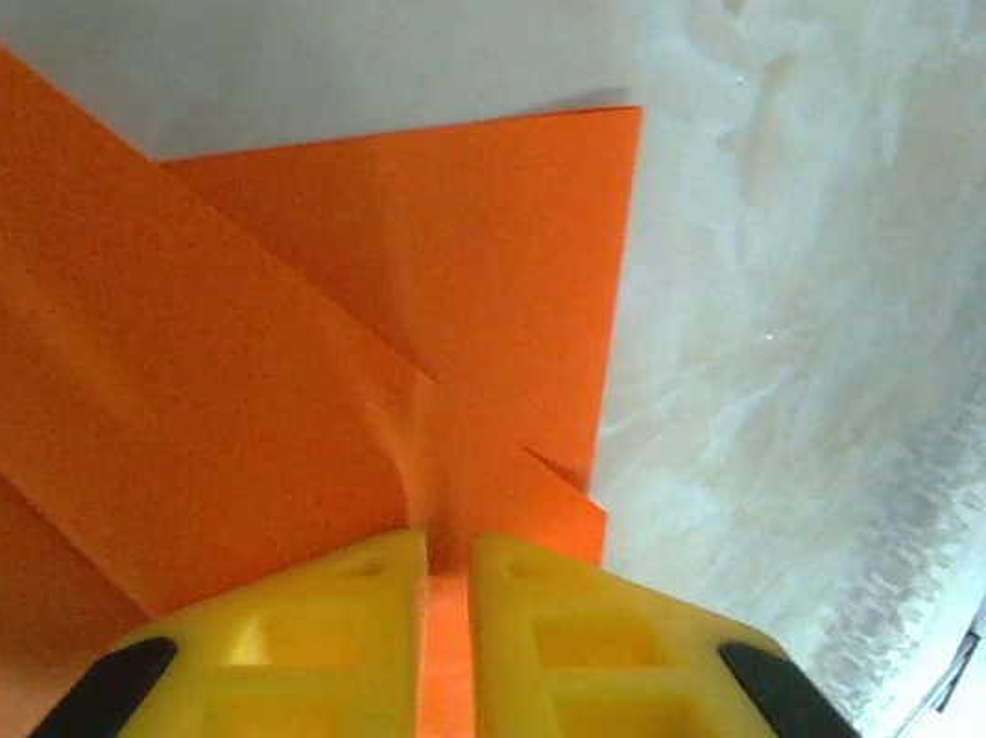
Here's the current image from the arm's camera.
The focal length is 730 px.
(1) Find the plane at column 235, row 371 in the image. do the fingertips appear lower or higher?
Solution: lower
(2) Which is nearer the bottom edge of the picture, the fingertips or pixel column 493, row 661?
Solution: pixel column 493, row 661
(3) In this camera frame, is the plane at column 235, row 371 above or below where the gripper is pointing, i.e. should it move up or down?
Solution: up
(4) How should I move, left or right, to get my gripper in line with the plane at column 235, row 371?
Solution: left
